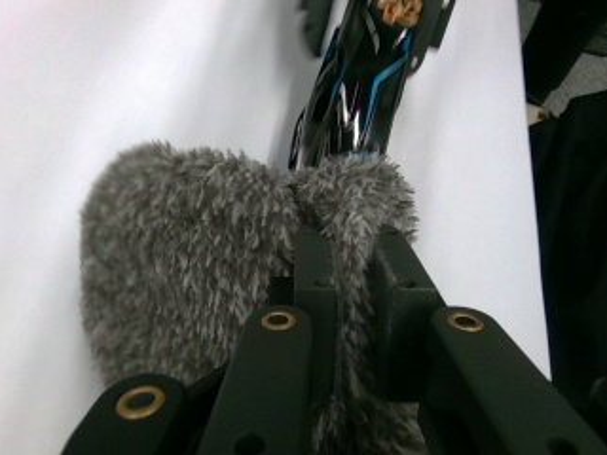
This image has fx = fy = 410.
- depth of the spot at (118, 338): 4.5 inches.
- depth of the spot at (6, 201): 7.1 inches.
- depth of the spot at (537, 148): 12.6 inches.
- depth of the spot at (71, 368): 6.3 inches.
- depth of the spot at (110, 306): 4.6 inches.
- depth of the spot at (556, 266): 10.2 inches.
